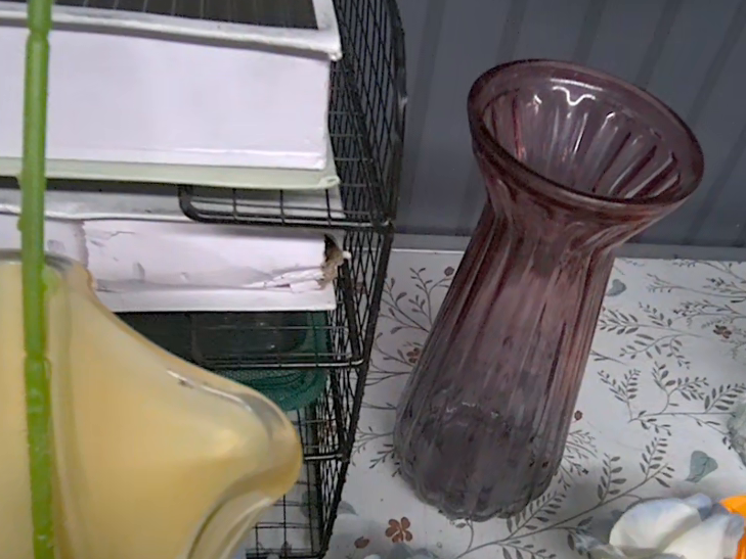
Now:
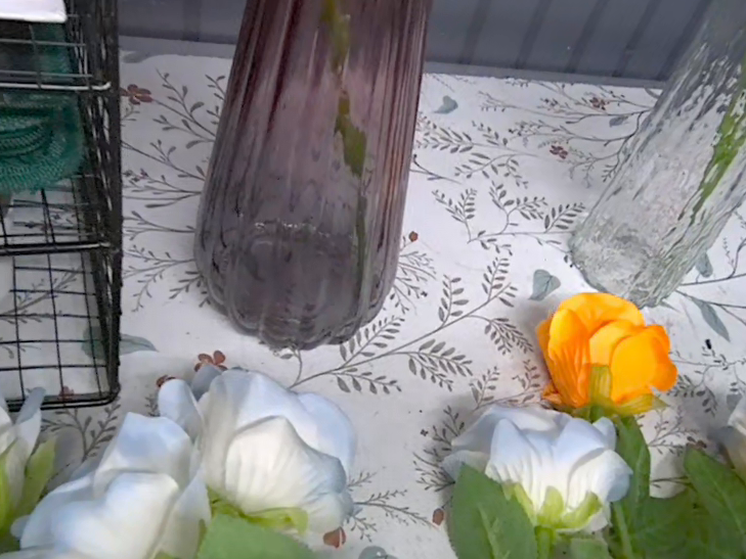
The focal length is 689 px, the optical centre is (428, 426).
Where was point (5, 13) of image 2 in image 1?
[295, 306]
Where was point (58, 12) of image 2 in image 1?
[331, 302]
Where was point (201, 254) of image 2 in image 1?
[399, 431]
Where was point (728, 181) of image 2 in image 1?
out of view
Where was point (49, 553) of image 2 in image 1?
out of view
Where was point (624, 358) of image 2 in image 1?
out of view
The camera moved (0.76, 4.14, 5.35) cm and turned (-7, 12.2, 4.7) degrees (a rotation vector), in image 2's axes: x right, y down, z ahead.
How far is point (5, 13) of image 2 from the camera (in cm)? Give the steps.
In image 1: (295, 306)
Lens distortion: small, but non-square pixels can throw off triangulation
Estimated depth ~ 19.8 cm
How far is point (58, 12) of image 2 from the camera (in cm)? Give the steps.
In image 1: (331, 302)
Lens distortion: small, but non-square pixels can throw off triangulation
Estimated depth ~ 20.5 cm
